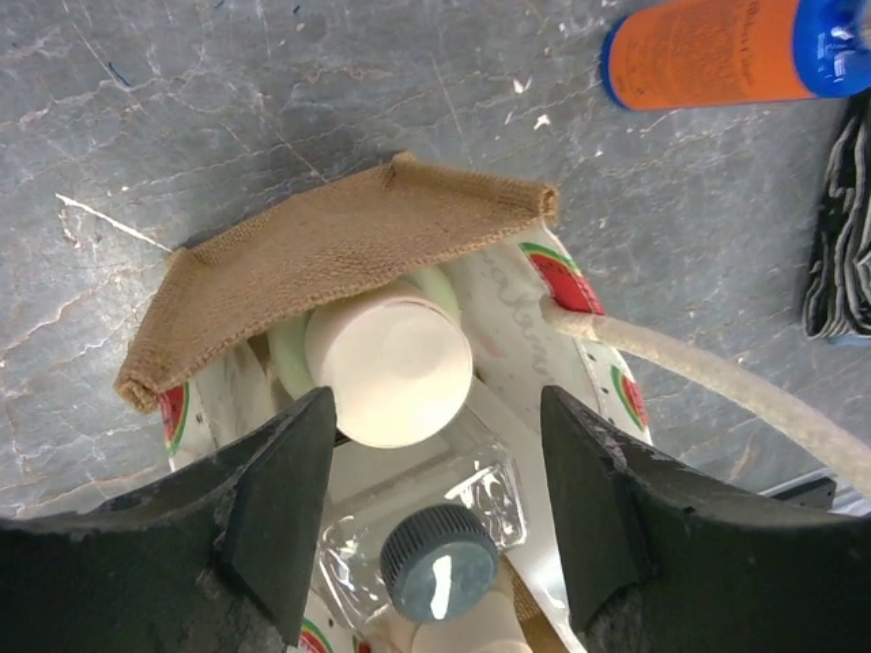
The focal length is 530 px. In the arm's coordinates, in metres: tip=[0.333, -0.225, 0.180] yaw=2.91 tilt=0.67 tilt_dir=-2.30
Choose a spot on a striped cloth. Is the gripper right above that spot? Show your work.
Striped cloth: at (836, 316)
Spot straight below the gripper: (425, 383)
Offset right in the image ≈ 0.397 m
Offset up in the image ≈ -0.058 m (as if seen from straight overhead; perspective puts the point's pixel above the landing spot)
Image right, in the arm's axes = (cos(yaw), sin(yaw)) = (cos(2.91), sin(2.91)) = (-0.973, 0.230)
Image up, in the arm's axes = (-sin(yaw), cos(yaw)) = (-0.230, -0.973)
Move = offset right × image right + offset up × image up = 0.397 × (-0.973, 0.230) + (-0.058) × (-0.230, -0.973) = (-0.373, 0.148) m
Target = tip + move = (0.333, -0.225) + (-0.373, 0.148) = (-0.040, -0.077) m
Distance to move = √((-0.373)² + 0.148²) = 0.401 m
Lined up (within 0.02 m)? 0.401 ≥ 0.02, so no
